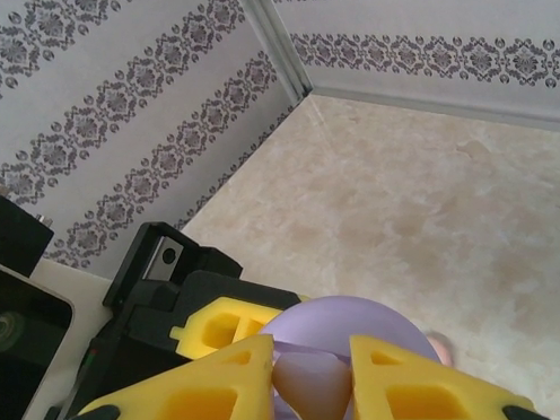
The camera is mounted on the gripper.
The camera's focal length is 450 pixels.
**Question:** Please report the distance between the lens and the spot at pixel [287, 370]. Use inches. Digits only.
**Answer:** 3.5

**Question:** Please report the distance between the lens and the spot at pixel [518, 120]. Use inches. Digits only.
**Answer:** 22.8

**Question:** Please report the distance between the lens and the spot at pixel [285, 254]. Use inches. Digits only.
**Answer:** 24.1

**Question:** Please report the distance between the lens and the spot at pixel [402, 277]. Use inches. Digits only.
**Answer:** 19.8

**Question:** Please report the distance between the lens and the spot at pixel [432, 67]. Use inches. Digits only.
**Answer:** 25.4

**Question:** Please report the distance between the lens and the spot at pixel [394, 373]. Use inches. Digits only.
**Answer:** 2.9

